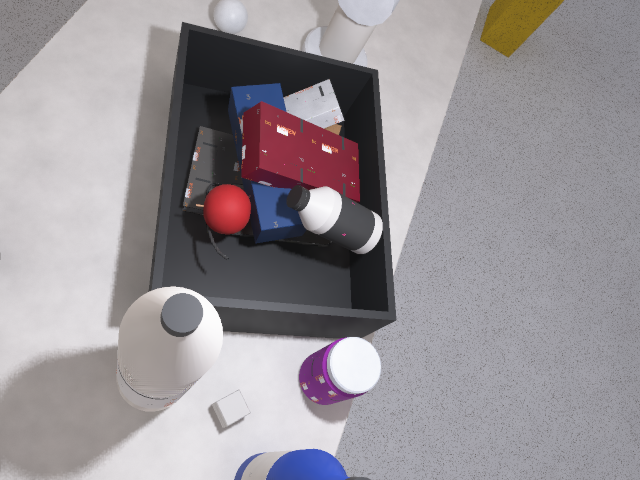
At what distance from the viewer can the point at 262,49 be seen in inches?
30.11

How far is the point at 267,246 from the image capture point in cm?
77.5

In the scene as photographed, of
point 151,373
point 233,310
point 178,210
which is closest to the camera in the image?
point 151,373

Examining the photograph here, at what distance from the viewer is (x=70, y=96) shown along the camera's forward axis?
759mm

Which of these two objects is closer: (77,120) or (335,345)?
(335,345)

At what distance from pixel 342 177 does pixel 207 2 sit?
17.11 inches

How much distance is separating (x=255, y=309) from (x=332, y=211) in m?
0.149

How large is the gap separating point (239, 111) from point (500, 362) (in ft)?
4.198

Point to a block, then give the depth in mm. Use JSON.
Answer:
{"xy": [231, 408], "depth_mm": 644}

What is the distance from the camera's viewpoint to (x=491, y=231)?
1.834 meters

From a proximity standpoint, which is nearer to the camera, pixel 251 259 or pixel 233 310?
pixel 233 310

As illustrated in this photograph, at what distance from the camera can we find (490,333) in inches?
65.84

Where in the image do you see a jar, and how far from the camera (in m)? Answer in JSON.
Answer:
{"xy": [340, 371], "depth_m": 0.619}

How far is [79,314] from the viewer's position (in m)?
0.655

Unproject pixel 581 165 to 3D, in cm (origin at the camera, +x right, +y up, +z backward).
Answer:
(106.1, 30.2, -213.4)

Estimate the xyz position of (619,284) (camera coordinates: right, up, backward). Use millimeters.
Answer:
(1113, -165, -1954)

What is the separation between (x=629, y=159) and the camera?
225.8 centimetres

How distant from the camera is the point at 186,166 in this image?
778 mm

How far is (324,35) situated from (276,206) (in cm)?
37.2
